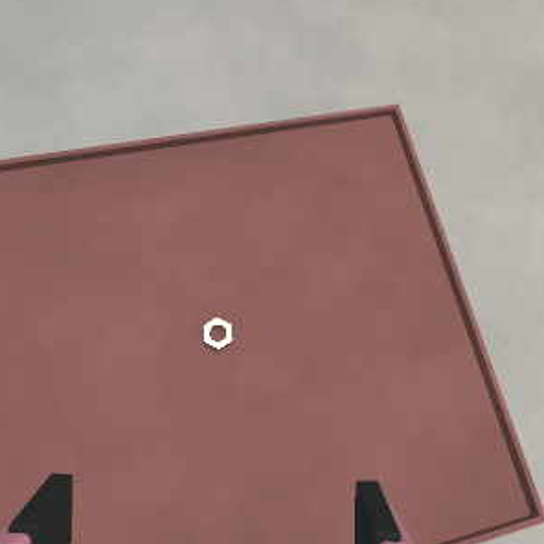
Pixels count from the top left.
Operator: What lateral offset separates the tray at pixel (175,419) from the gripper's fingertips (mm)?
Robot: left by 28
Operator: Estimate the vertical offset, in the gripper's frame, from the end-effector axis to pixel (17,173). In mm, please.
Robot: up by 90
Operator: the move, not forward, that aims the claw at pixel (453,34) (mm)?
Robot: right by 133, then up by 185
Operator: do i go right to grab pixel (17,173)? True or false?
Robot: false
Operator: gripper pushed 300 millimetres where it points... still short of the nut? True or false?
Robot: false
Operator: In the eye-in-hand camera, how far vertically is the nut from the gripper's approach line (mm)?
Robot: up by 16
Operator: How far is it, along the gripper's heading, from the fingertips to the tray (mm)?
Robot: 133
